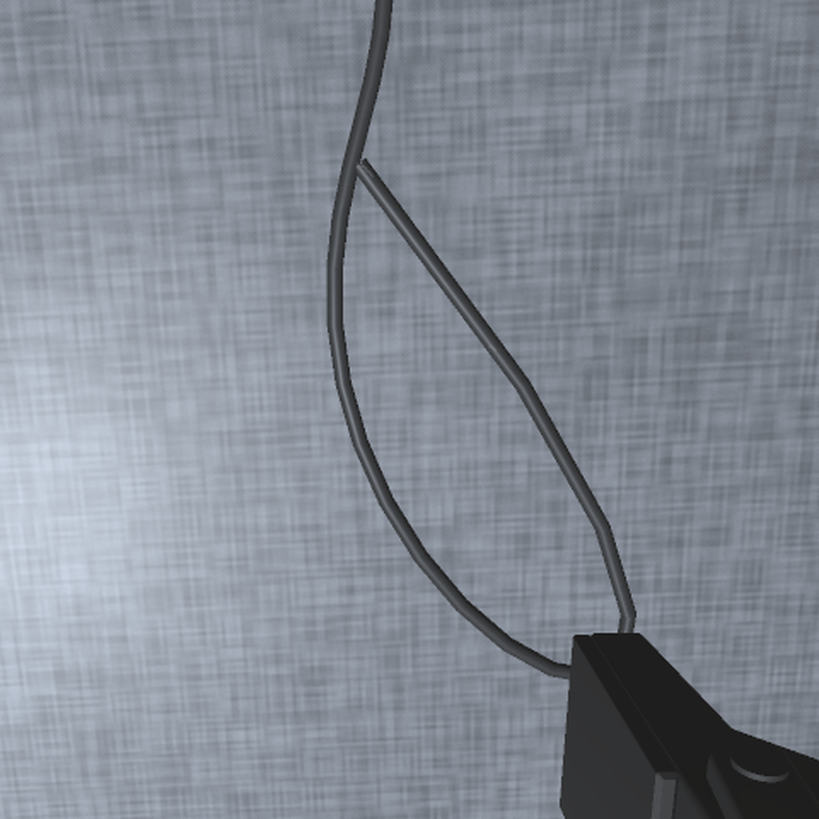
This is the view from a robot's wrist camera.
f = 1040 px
Q: Report the distance point x=171, y=321 lies ahead of the fingertips along the gripper's heading. [meters]
A: Approx. 0.107 m.
Q: To aim the TCP right at point x=171, y=321, is that up or down in the image?
A: Up.
Q: side-to-side offset of point x=171, y=321 from fingertips
[meters]
A: Left by 0.011 m.
